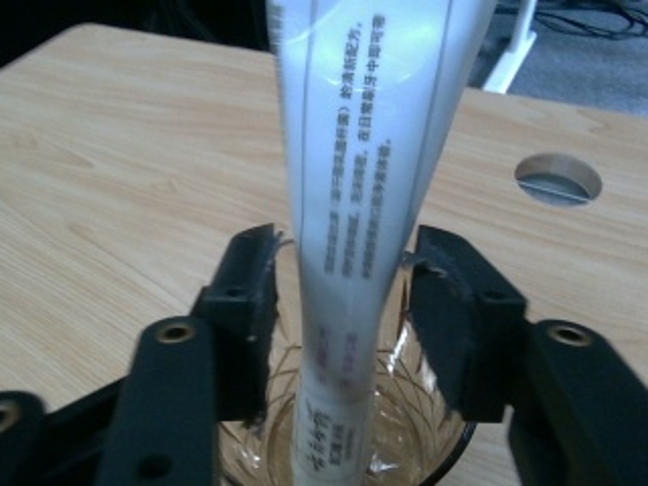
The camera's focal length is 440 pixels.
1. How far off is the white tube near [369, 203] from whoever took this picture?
7.9 centimeters
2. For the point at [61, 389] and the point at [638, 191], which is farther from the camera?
The point at [638, 191]
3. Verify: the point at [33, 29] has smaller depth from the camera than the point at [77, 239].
No
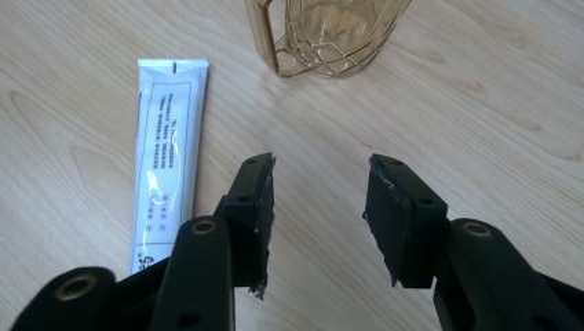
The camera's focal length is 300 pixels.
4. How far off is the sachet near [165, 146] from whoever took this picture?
17.5 centimeters
